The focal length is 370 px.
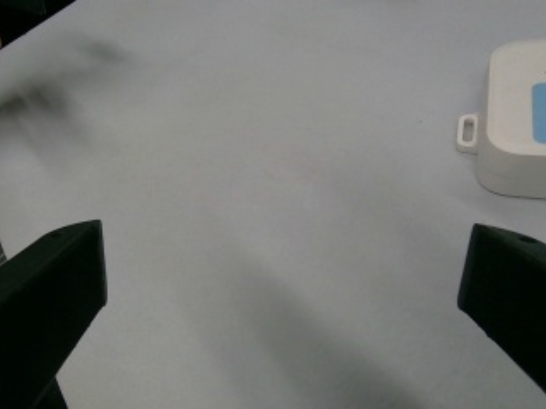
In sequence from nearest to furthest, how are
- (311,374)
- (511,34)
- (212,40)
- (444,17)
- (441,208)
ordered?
(311,374) < (441,208) < (511,34) < (444,17) < (212,40)

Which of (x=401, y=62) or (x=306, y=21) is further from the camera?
(x=306, y=21)

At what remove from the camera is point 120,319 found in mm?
185

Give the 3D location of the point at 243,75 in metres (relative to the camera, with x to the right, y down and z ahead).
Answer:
(-0.023, -0.096, 0.275)

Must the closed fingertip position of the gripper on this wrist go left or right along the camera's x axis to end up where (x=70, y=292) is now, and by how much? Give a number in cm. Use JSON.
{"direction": "left", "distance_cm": 4.1}

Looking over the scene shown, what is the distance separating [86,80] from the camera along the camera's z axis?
34.5 cm

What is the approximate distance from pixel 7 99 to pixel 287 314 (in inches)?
15.48

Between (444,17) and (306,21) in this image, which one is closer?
(444,17)

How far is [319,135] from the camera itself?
219 mm

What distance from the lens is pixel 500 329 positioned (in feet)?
0.274

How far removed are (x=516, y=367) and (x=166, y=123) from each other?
9.49 inches

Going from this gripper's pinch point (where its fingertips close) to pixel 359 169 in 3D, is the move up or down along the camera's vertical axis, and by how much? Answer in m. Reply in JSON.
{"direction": "up", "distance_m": 0.025}

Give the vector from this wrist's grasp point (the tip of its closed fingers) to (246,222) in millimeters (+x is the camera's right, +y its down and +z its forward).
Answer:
(-14, 3, 85)

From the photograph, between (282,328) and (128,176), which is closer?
(282,328)

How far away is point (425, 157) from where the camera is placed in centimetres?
19.0

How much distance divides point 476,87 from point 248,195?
0.135 meters

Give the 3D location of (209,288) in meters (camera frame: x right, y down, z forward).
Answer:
(-0.032, 0.042, 0.181)

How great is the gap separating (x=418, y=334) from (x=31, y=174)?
0.960ft

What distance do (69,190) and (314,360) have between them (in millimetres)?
209

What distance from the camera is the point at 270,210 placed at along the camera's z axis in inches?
7.81

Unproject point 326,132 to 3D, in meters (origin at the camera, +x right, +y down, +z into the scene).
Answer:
(0.031, -0.042, 0.219)

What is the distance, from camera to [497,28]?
8.96 inches

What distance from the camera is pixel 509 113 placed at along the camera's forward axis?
0.515 ft

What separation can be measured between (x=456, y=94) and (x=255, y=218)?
128 mm

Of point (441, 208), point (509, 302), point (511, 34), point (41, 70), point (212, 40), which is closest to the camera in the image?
point (509, 302)

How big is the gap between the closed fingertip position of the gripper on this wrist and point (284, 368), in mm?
72

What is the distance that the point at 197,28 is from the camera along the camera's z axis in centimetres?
33.9
